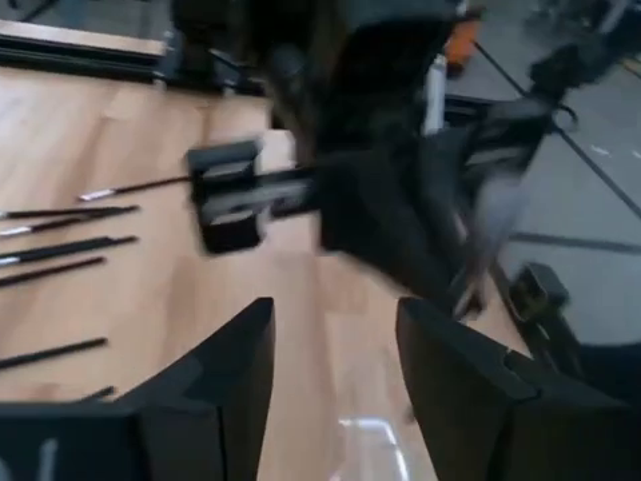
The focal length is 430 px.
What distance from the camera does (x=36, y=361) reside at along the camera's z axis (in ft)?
1.042

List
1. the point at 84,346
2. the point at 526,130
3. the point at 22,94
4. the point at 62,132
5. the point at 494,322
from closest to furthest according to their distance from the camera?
the point at 526,130 < the point at 84,346 < the point at 494,322 < the point at 62,132 < the point at 22,94

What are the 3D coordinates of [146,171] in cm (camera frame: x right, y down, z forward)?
(-21.2, -8.4, 51.5)

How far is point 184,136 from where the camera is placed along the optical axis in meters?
0.590

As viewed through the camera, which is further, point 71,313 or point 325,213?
point 71,313

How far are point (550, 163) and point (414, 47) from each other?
9.878 feet

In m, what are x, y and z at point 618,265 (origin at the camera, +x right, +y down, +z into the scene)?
(1.414, 0.118, 2.110)

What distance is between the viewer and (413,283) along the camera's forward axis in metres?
0.178

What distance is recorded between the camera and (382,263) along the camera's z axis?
18.8 cm

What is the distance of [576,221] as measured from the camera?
2.343 metres

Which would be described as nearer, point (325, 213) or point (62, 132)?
point (325, 213)

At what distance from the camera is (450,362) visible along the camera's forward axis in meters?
0.076

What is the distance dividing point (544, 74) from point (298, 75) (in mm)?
703

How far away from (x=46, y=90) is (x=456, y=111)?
662 mm

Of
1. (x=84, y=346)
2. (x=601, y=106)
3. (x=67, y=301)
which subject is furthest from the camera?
(x=601, y=106)

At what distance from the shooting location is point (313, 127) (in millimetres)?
206

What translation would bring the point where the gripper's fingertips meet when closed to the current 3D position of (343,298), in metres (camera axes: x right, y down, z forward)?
(0.018, 0.037, 0.320)

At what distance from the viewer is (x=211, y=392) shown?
0.061m

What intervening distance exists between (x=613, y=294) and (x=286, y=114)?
2.157m

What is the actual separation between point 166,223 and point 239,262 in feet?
0.312

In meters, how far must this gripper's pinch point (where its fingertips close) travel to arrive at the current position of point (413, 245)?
0.081

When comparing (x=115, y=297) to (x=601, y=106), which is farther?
(x=601, y=106)

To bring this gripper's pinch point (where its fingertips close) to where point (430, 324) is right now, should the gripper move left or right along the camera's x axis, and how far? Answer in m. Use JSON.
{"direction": "right", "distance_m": 0.018}

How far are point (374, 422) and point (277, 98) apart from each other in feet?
0.827

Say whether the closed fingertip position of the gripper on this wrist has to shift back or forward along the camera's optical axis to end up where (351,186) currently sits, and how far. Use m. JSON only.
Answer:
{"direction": "forward", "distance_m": 0.083}

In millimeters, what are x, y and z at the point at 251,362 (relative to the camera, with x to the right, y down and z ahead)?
(-12, 21, 74)

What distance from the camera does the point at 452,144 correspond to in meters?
0.212
